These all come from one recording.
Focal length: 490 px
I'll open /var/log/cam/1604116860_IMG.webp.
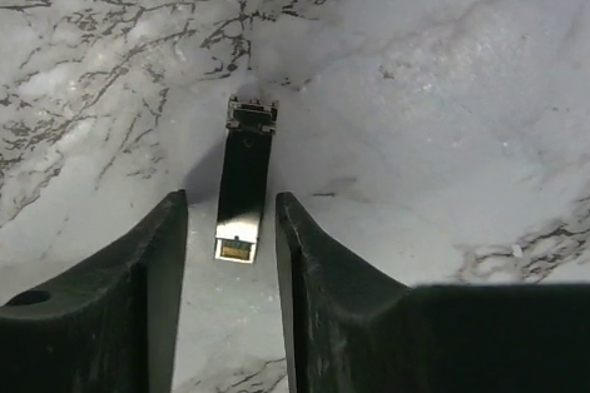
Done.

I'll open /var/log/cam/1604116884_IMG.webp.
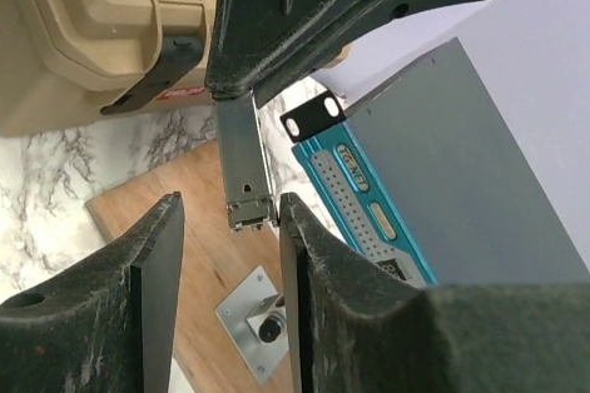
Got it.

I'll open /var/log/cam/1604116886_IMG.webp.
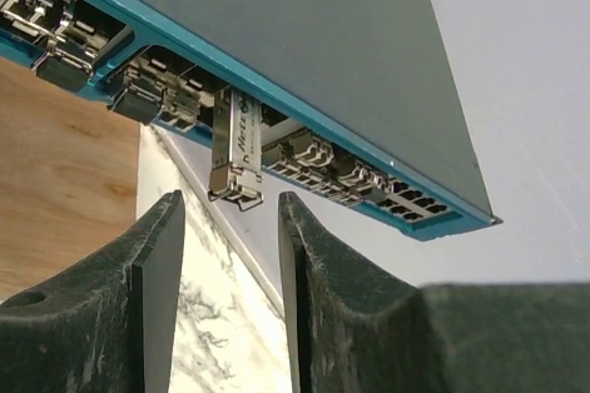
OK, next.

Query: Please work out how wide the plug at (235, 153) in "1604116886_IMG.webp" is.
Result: Around 1.5 cm
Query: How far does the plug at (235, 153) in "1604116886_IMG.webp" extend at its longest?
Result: Around 3.5 cm
